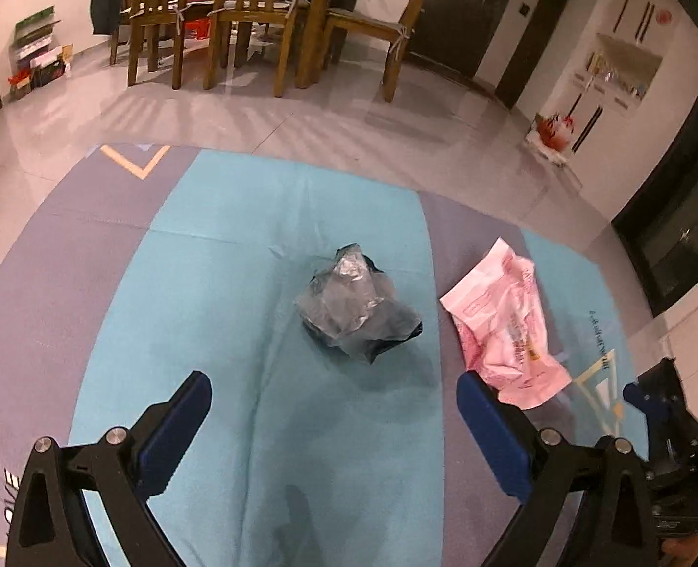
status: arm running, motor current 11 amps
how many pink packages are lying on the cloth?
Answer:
there is one pink package.
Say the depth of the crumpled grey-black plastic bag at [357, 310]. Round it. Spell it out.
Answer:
Seventeen centimetres
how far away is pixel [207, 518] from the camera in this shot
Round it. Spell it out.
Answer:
Twelve centimetres
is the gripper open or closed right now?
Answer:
it's open
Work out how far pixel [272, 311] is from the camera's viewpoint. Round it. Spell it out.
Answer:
Twenty centimetres
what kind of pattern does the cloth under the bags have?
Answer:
wide blue and purple-grey stripes
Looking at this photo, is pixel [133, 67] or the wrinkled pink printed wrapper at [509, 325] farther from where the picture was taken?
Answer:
Pixel [133, 67]
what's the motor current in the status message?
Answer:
the motor current is 11 amps.
